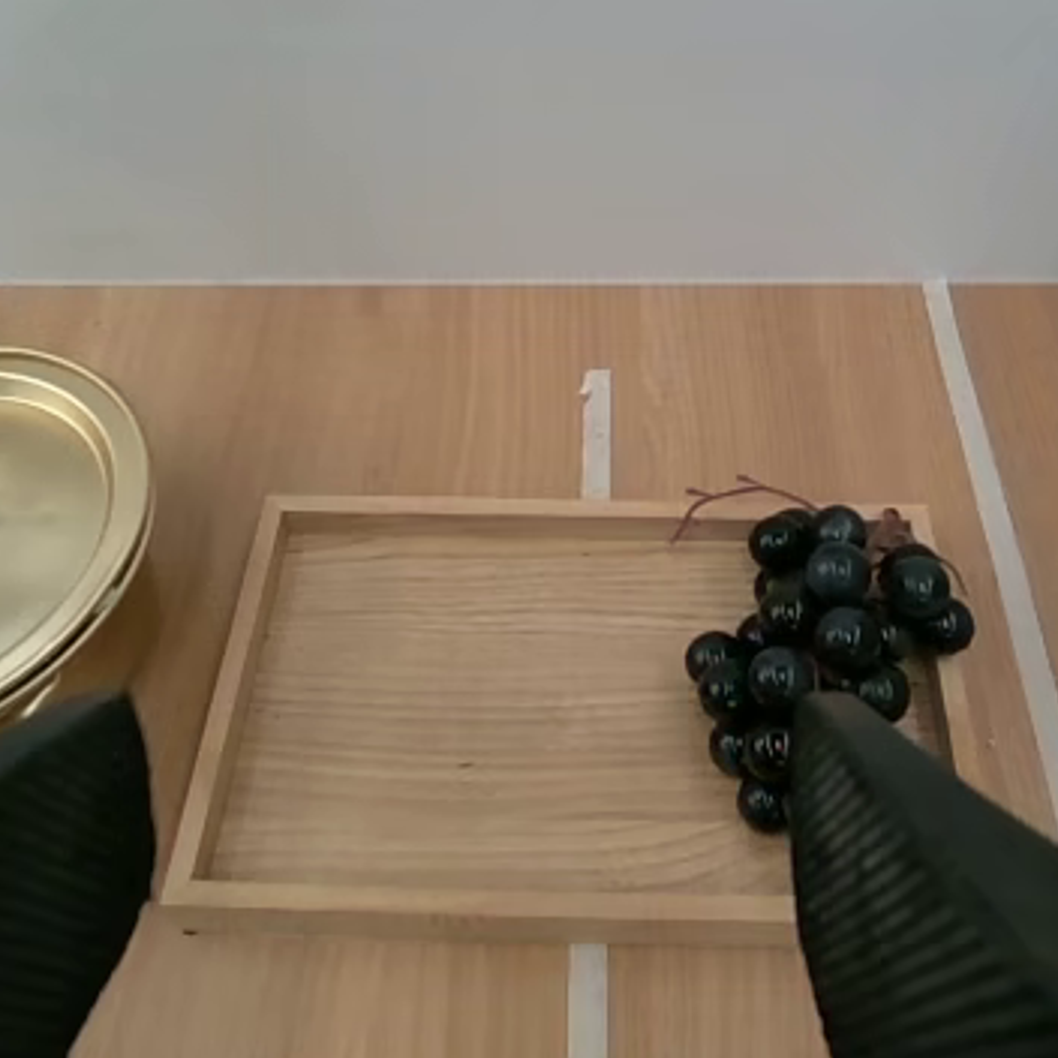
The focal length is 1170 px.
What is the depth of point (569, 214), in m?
0.546
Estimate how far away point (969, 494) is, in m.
0.489
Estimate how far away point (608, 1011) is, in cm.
36.1
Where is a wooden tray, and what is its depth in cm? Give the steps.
Position in the image: (455, 743)
Opposite edges: (476, 935), (483, 500)
Apparent span = √((483 − 476)² + (935 − 500)²) = 435 px
Physical span ≈ 16.1 cm
Distance = focal length × physical span ÷ apparent span = 1170 × 16.1 ÷ 435 = 43.3 cm
